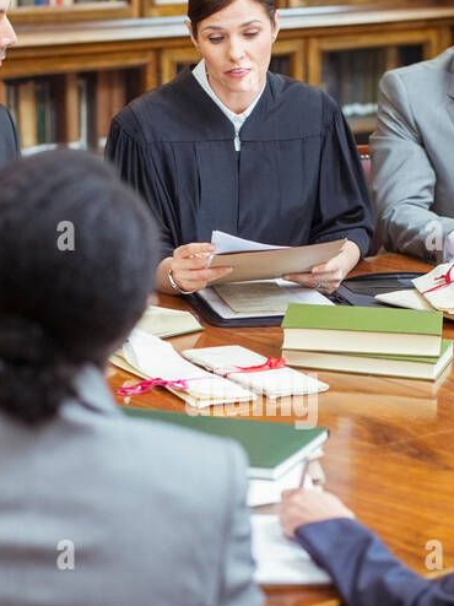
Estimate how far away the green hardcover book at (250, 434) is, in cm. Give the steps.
Edges: (121, 410), (327, 433)
Physical span ≈ 26.3 cm
Span in the image = √((327 - 121)² + (433 - 410)²) = 207 px
Focal length ≈ 1760 px
Distance from the camera = focal length · physical span / span in the image = 1760 · 26.3 / 207 = 223.6 cm
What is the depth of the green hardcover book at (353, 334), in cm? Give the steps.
Edges: (282, 326), (441, 334)
Physical span ≈ 24.5 cm
Span in the image = √((441 - 282)² + (334 - 326)²) = 159 px
Distance from the camera = focal length · physical span / span in the image = 1760 · 24.5 / 159 = 271.2 cm
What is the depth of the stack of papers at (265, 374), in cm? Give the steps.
Edges: (186, 350), (317, 394)
Physical span ≈ 20.3 cm
Span in the image = √((317 - 186)² + (394 - 350)²) = 138 px
Distance from the camera = focal length · physical span / span in the image = 1760 · 20.3 / 138 = 258.9 cm
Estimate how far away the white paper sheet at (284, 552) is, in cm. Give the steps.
Edges: (255, 575), (328, 575)
Physical span ≈ 8.1 cm
Span in the image = 328 - 255 = 73 px
Distance from the camera = focal length · physical span / span in the image = 1760 · 8.1 / 73 = 195.3 cm
